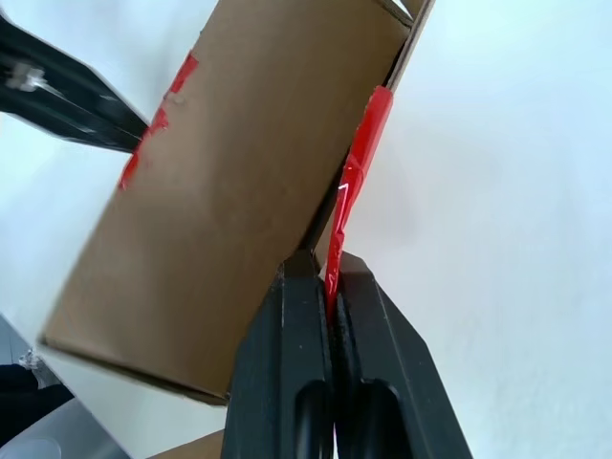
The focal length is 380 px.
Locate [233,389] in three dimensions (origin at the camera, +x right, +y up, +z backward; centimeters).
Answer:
(-1.0, -2.5, -5.8)

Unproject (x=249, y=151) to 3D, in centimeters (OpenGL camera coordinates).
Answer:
(-1.7, 2.5, -12.7)

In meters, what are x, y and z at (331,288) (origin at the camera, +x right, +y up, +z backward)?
(0.006, -0.012, -0.073)

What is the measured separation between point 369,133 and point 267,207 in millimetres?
57

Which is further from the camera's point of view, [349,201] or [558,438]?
[558,438]

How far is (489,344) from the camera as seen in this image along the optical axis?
0.521 ft

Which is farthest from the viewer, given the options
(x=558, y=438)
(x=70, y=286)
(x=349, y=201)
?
(x=558, y=438)

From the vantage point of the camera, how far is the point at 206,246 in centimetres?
11.9

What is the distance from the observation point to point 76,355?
0.10 m

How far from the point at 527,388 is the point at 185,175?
0.505 feet

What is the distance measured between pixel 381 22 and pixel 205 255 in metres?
0.10

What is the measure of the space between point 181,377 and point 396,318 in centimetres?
6.7

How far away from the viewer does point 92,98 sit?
0.452 feet

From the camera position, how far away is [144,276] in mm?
107

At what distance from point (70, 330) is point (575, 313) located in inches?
7.00

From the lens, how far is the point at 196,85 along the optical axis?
12.1cm

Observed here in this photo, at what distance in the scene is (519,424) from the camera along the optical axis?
15.0 cm

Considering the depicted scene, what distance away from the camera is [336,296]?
73mm

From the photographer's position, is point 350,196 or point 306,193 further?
point 306,193

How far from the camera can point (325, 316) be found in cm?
6.6

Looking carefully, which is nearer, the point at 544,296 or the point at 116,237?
the point at 116,237

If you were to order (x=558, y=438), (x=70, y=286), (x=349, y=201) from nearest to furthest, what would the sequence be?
(x=349, y=201)
(x=70, y=286)
(x=558, y=438)

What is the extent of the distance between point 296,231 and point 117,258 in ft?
0.17
